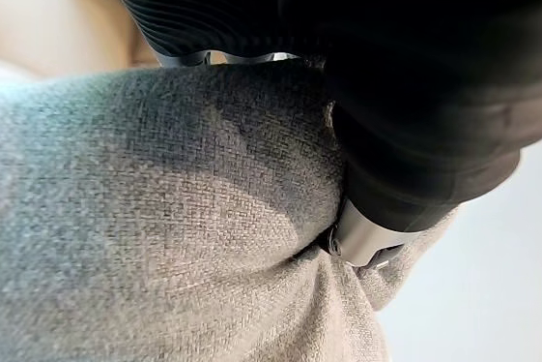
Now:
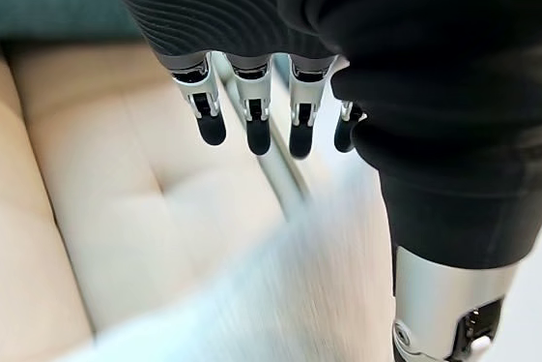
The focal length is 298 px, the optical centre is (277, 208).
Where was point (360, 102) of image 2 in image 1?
on the gripper
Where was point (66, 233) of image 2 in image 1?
hidden
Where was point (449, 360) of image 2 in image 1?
on the gripper
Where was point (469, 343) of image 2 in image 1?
on the gripper
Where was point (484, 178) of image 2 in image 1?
on the gripper
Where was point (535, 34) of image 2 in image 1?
on the gripper
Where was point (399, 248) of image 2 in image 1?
on the gripper
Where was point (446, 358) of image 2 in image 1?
on the gripper
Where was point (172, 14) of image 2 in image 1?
on the gripper
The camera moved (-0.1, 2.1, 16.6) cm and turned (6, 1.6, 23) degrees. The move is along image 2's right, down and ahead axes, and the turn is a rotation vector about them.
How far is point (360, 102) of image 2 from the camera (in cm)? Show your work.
Match in image 1: it moves with the camera, so can't triangulate
Depth ≈ 5.9 cm
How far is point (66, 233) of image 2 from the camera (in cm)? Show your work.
Match in image 1: hidden, so can't triangulate
Depth ≈ 45.3 cm
